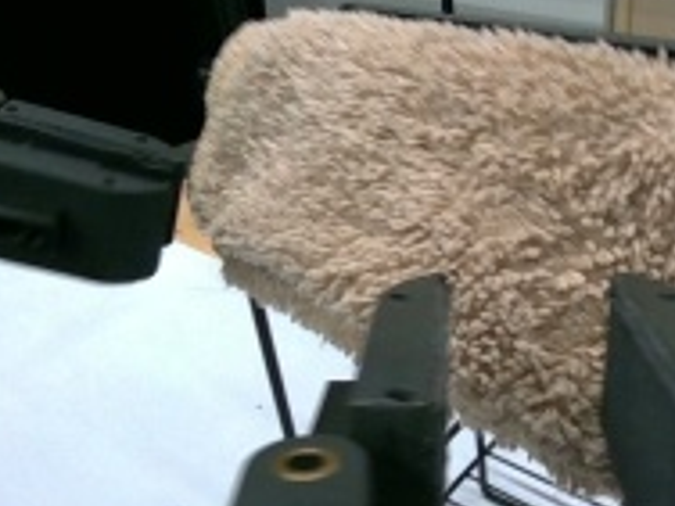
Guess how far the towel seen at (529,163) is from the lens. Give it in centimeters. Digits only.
12.4
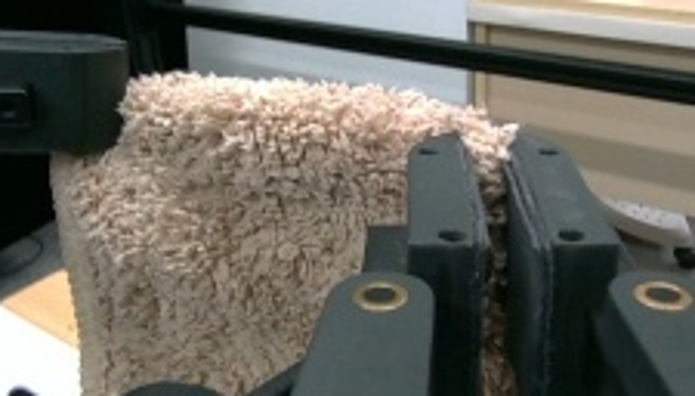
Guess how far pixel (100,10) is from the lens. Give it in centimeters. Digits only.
161.0
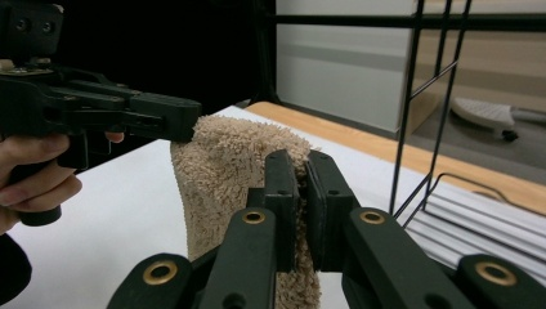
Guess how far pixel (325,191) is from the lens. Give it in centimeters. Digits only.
8.0
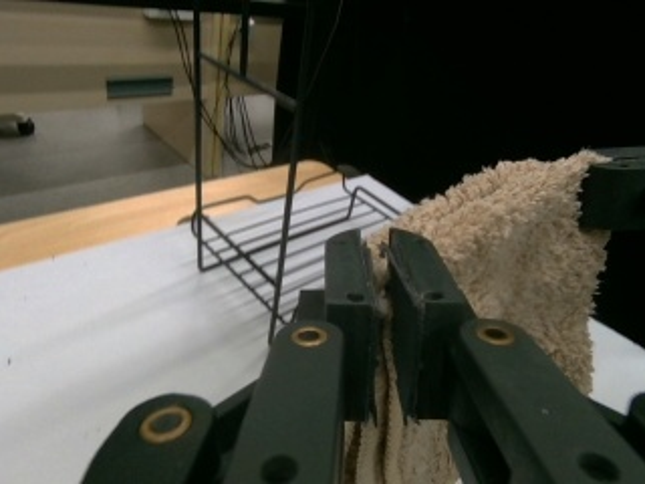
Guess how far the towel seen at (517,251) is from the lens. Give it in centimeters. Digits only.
15.4
